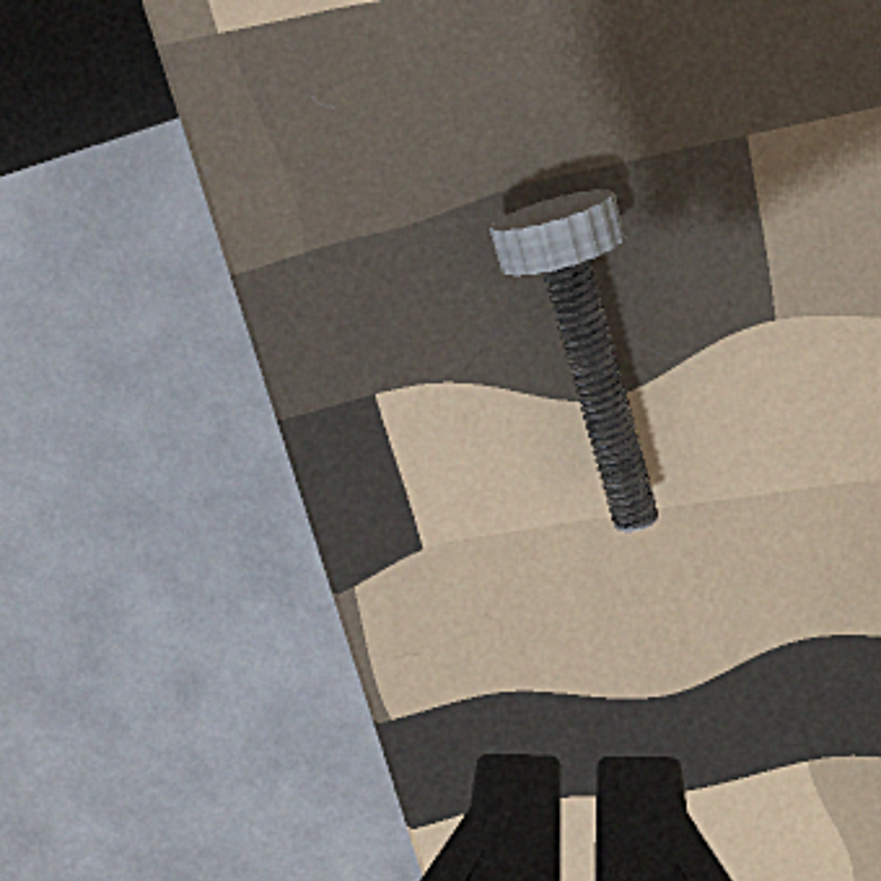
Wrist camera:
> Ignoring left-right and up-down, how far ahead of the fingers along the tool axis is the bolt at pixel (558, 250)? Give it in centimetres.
10.8 cm
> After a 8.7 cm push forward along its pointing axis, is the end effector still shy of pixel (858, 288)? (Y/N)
Y
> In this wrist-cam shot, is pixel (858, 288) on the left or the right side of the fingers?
right
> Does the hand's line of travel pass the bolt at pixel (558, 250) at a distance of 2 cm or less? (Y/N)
N
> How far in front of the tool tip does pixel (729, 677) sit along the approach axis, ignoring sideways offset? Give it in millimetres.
138 mm
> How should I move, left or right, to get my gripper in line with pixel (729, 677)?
right
